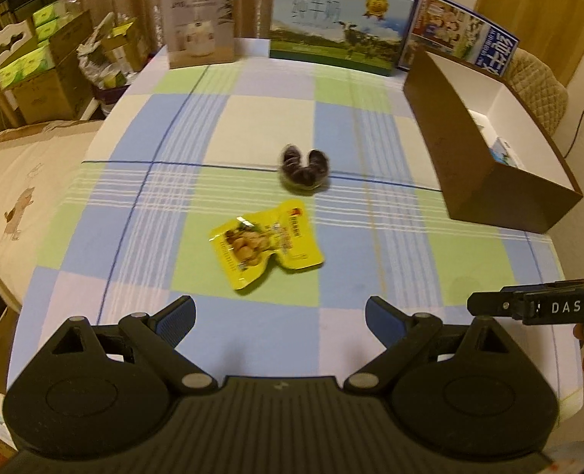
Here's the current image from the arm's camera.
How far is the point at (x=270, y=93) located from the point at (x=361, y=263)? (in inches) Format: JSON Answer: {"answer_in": 13}
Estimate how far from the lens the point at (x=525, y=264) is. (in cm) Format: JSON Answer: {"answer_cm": 33}
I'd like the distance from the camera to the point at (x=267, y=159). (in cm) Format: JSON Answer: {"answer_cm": 37}
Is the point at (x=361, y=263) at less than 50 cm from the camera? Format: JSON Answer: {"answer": true}
